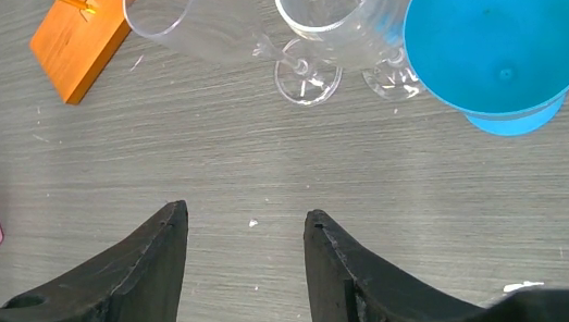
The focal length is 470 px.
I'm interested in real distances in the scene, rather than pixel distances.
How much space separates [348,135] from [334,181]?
43 mm

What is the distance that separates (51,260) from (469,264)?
0.50 m

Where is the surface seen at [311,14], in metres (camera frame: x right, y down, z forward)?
(0.015, -0.083, 0.268)

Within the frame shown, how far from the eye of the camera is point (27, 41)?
2.112ft

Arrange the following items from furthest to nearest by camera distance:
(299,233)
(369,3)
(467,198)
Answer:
(299,233)
(467,198)
(369,3)

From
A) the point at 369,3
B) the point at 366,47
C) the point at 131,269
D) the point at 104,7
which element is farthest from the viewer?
the point at 104,7

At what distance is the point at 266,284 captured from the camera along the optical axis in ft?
1.48

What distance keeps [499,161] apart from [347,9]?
0.584 ft

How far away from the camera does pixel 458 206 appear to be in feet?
1.25

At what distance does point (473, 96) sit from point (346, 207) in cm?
18.3

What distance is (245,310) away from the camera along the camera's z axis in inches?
18.13

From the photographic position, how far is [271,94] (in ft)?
1.52

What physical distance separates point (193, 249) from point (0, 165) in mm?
368

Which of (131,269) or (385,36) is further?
(385,36)

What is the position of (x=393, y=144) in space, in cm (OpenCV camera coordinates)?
(9.2, -1.4, 40.7)

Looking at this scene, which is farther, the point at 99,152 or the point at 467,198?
the point at 99,152

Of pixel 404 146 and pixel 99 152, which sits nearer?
pixel 404 146

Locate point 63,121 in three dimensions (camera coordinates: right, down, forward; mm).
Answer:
(-290, -52, 598)

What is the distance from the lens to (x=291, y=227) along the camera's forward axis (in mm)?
444

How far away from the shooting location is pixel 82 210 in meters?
0.57

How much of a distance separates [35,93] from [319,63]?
1.384 feet

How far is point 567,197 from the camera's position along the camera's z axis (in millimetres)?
349

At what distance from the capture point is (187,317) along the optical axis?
0.49 m
